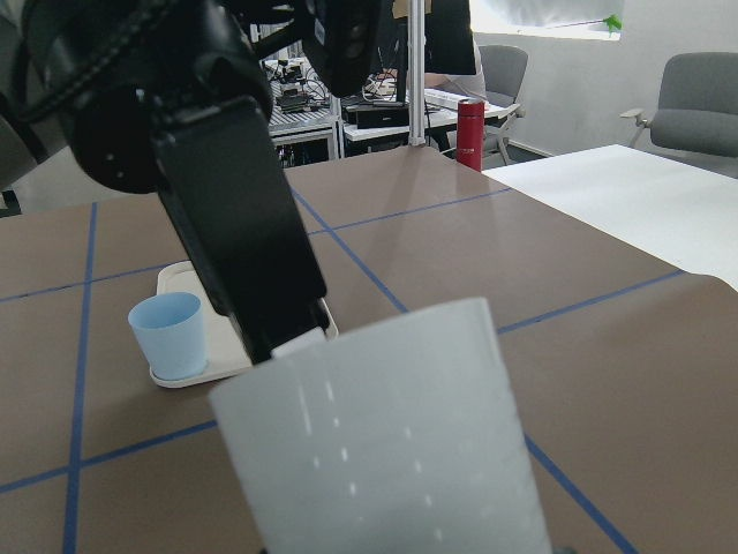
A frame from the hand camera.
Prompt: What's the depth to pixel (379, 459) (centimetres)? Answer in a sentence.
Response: The camera sees pixel (379, 459) at a depth of 12.6 cm.

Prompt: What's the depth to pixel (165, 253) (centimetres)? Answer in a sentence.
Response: The camera sees pixel (165, 253) at a depth of 91.4 cm.

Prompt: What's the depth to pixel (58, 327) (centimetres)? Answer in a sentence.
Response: The camera sees pixel (58, 327) at a depth of 72.6 cm.

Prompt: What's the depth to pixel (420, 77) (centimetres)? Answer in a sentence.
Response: The camera sees pixel (420, 77) at a depth of 131.9 cm.

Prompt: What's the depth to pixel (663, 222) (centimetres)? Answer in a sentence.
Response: The camera sees pixel (663, 222) at a depth of 115.4 cm.

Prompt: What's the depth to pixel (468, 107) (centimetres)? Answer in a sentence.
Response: The camera sees pixel (468, 107) at a depth of 126.6 cm.

